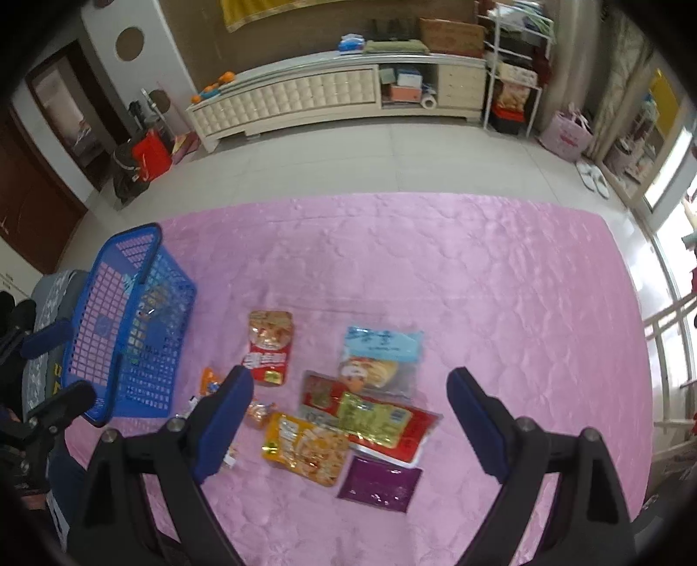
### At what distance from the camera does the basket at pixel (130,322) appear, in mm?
about 217 millimetres

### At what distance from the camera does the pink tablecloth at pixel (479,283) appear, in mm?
about 310 millimetres

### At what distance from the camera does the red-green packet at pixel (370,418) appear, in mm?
about 245 millimetres

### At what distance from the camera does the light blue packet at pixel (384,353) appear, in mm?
about 258 millimetres

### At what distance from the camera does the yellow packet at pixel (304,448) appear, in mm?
about 248 millimetres

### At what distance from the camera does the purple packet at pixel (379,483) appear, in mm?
about 219 millimetres

